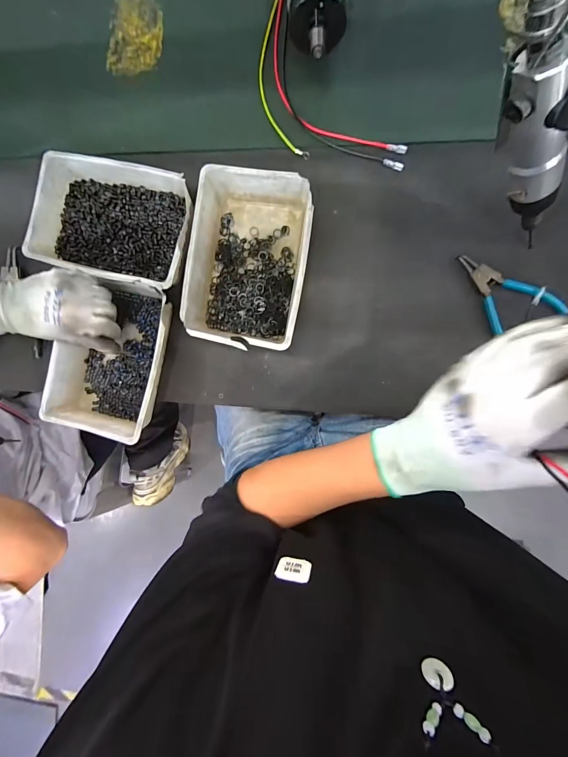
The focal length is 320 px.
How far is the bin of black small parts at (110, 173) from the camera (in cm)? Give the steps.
Endpoints: (32, 203), (186, 234)
Actual size ≈ 20.9 cm
Size in pixels = √((186 − 32)² + (234 − 203)²) = 157 px
Depth = focal length × actual size ÷ size in pixels = 320 × 20.9 ÷ 157 = 42.6 cm
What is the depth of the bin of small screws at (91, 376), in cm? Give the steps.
Endpoints: (124, 283), (91, 433)
Actual size ≈ 20.8 cm
Size in pixels = √((124 − 91)² + (433 − 283)²) = 154 px
Depth = focal length × actual size ÷ size in pixels = 320 × 20.8 ÷ 154 = 43.2 cm
